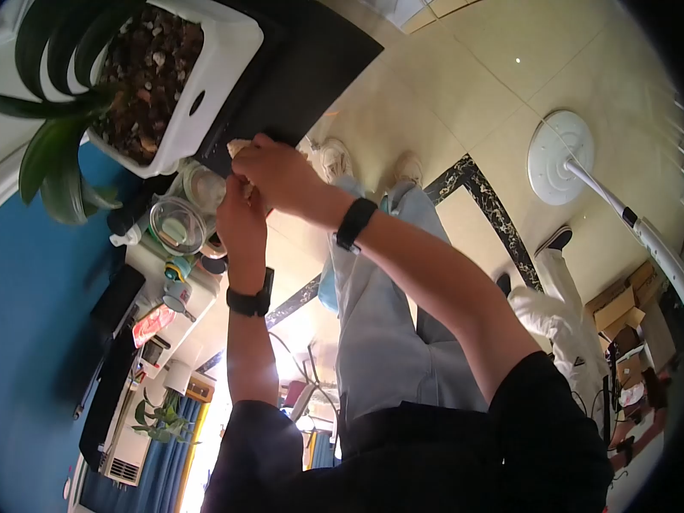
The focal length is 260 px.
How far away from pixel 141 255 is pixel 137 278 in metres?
0.10

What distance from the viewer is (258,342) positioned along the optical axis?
0.33m

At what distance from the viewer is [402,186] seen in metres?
0.88

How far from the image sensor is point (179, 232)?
0.41 m

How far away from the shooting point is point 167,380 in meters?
2.44

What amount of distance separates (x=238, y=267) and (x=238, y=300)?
44 mm

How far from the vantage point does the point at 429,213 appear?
818mm

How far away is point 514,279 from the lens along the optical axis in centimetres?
120.9

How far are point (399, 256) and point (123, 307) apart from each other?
2.702 ft

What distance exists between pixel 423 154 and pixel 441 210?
24.6 cm

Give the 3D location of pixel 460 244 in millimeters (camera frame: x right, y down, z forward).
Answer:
(534, -53, 1095)

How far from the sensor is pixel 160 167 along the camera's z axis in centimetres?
20.0

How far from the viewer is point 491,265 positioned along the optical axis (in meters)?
1.13

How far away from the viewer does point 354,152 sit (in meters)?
0.91

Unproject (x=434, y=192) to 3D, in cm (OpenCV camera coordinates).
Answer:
(36.7, -25.1, 97.2)

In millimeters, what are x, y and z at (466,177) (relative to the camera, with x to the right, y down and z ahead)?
(497, -307, 926)
